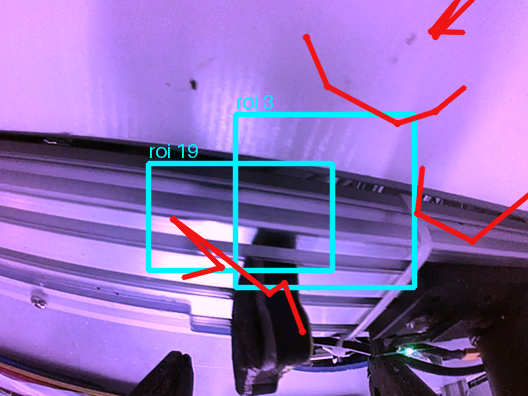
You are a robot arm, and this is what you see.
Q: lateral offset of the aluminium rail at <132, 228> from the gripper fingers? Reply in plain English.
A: Estimate: 5.3 cm left.
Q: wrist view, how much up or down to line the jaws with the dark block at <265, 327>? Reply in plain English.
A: 1.2 cm up.
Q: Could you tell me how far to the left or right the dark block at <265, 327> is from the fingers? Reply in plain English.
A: From here, 0.6 cm left.
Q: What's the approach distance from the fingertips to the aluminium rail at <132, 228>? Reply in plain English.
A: It's 2.6 cm.
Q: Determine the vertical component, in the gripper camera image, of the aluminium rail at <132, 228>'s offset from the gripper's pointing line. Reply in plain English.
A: That's 3.7 cm up, gripper frame.
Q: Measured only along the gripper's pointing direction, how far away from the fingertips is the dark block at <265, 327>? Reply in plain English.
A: Looks like 0.6 cm.
